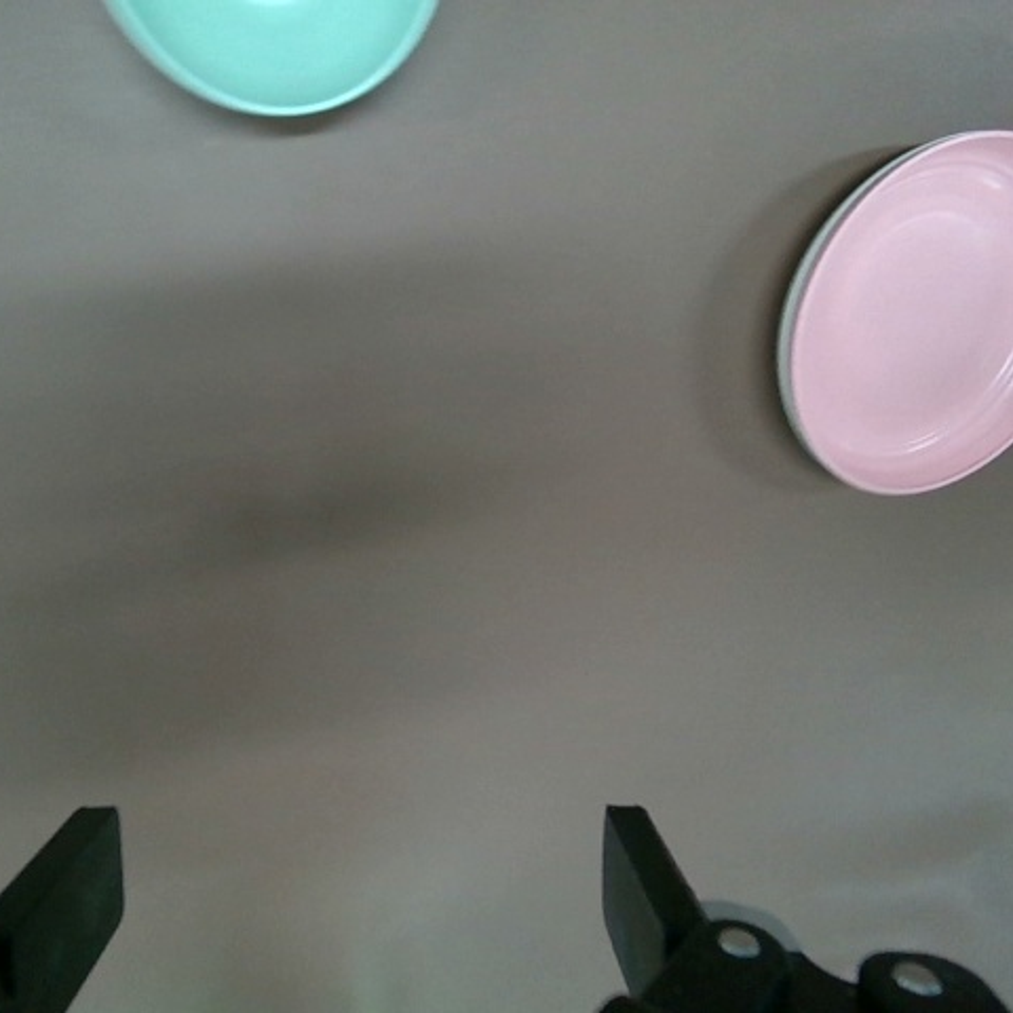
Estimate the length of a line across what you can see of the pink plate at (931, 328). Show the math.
Physical size ~ 20.1 cm
Edge pixels: (932, 144), (932, 488)
Size in pixels = 488 - 144 = 344 px
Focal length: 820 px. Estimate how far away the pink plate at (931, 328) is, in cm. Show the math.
Distance from the camera = focal length * physical size / size in pixels = 820 * 20.1 / 344 = 47.9 cm
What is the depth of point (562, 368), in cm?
45.0
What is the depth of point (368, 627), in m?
0.49
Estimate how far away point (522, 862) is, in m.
0.59
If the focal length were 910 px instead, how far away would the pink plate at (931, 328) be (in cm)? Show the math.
Distance from the camera = focal length * physical size / size in pixels = 910 * 20.1 / 344 = 53.2 cm
